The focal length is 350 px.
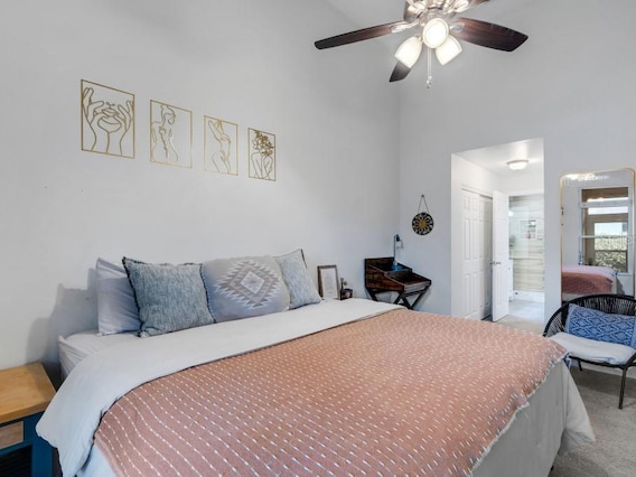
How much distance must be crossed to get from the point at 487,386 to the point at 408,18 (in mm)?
2107

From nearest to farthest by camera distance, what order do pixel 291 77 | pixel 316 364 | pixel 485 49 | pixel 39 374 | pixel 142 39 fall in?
pixel 316 364 < pixel 39 374 < pixel 142 39 < pixel 291 77 < pixel 485 49

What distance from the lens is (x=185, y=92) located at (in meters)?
2.35

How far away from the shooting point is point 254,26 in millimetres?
2777

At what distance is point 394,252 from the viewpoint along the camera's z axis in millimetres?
4331

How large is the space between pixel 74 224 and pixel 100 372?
3.27 ft

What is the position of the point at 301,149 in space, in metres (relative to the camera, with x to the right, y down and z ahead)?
(-0.15, -0.81, 3.17)

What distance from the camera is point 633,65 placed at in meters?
2.97

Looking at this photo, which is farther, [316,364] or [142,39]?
[142,39]

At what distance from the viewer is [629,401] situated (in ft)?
8.68

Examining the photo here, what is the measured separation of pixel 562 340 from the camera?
114 inches

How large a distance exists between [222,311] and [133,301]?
48 cm

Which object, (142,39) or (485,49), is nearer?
(142,39)

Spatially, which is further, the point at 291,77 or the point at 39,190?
the point at 291,77

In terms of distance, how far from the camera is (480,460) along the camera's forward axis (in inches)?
36.7

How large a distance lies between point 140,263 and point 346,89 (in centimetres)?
274

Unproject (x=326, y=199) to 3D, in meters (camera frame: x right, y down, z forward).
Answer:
(0.08, -0.38, 3.40)

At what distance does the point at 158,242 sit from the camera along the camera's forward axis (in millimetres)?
2203

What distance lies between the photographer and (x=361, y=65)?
380cm

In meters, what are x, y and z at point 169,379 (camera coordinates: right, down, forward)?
(-0.51, 0.48, 1.19)

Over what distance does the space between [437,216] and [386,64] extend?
189 centimetres

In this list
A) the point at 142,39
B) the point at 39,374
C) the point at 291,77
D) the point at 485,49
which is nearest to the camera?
the point at 39,374

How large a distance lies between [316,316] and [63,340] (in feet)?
4.40
